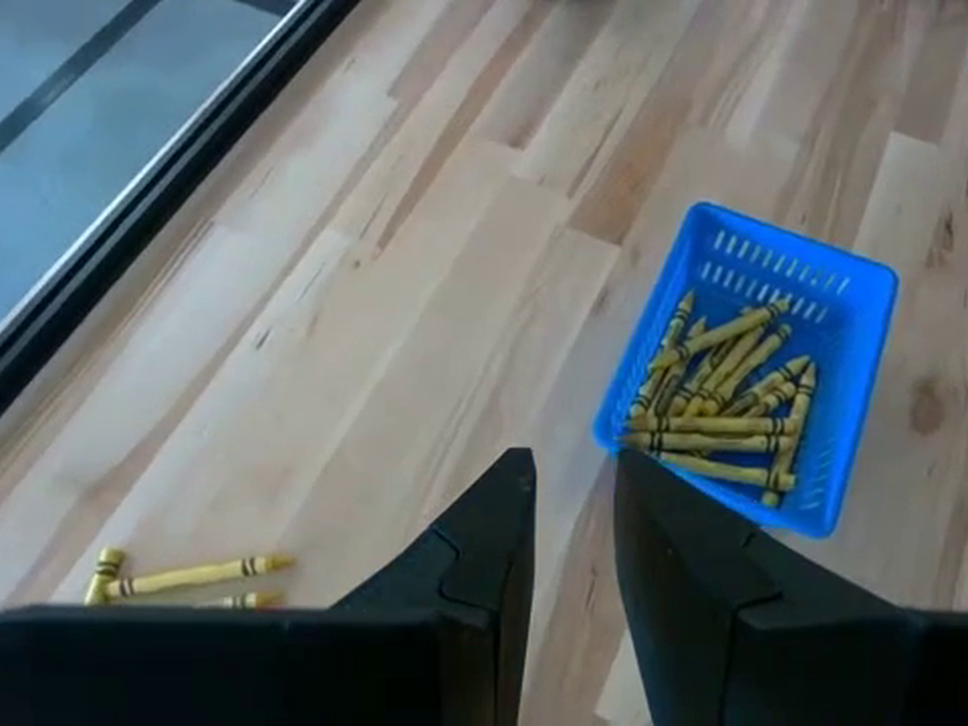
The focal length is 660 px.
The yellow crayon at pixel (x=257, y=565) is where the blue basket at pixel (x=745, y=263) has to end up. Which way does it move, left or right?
left
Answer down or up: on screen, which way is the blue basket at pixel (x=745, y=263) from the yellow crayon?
up
